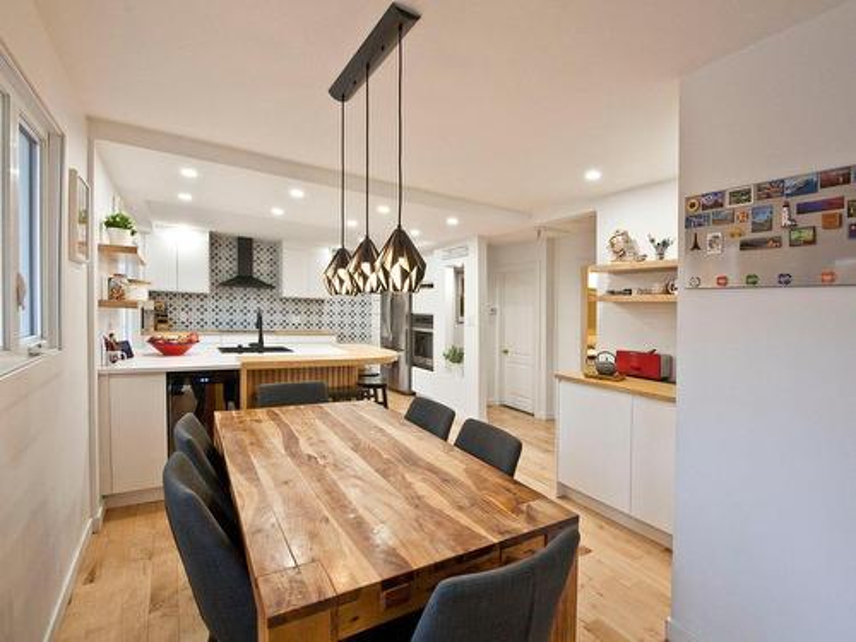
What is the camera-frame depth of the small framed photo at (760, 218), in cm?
156.2
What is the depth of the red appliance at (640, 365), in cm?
299.6
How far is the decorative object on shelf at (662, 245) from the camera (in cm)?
299.4
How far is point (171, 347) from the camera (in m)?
3.580
